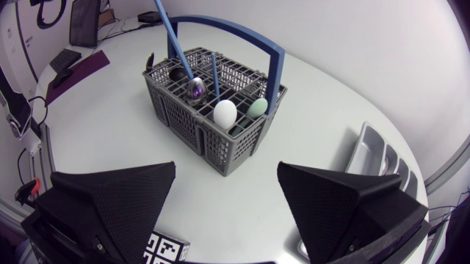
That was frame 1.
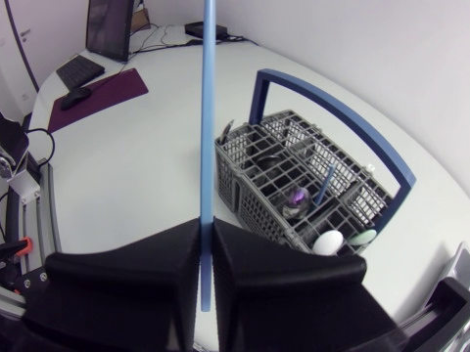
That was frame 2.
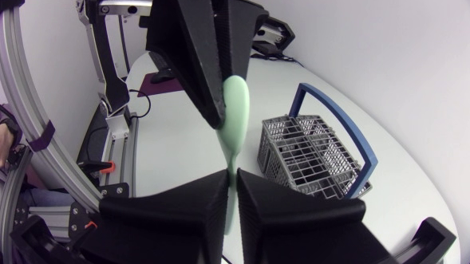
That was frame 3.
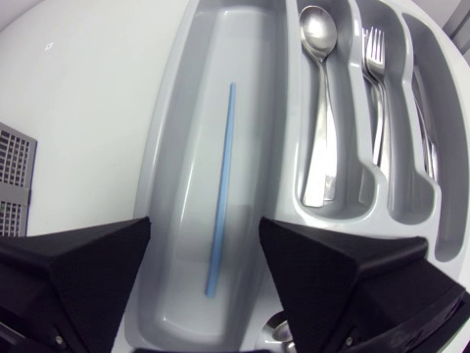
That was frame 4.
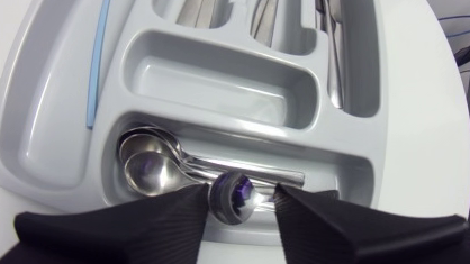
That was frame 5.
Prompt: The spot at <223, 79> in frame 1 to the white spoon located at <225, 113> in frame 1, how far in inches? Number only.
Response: 3.8

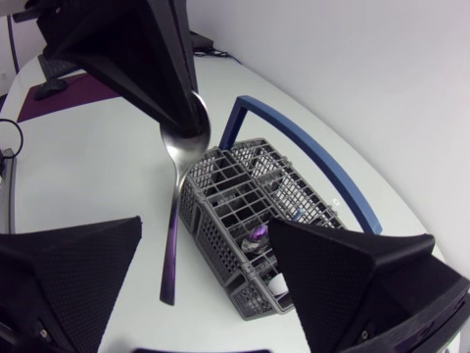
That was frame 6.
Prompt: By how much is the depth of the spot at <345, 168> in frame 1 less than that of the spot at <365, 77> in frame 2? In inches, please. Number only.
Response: 10.7

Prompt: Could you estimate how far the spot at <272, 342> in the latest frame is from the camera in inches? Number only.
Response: 9.9

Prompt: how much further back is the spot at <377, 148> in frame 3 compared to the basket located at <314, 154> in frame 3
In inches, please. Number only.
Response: 6.8

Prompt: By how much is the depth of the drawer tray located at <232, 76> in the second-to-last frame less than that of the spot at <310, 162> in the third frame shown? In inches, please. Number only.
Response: 4.5

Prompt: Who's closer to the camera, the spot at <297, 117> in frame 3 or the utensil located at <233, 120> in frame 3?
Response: utensil located at <233, 120> in frame 3

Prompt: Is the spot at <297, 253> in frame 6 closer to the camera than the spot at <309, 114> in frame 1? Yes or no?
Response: Yes

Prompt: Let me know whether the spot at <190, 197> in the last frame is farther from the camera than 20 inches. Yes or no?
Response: No

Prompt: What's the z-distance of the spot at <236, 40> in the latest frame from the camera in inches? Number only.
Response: 34.8

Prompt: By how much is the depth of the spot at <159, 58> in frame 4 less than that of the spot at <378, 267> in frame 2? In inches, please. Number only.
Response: 3.7

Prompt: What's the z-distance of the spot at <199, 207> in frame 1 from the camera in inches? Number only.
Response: 9.5

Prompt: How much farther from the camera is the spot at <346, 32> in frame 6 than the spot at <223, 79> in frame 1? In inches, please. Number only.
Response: 10.0

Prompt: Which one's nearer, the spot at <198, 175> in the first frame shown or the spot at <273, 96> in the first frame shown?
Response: spot at <273, 96> in the first frame shown

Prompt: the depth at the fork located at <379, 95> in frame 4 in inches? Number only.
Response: 7.0

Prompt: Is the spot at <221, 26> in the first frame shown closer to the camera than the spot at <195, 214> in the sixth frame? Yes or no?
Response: Yes

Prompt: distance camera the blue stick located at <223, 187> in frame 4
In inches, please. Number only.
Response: 6.7

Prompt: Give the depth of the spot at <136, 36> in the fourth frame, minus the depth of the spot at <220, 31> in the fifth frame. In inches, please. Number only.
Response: 2.2

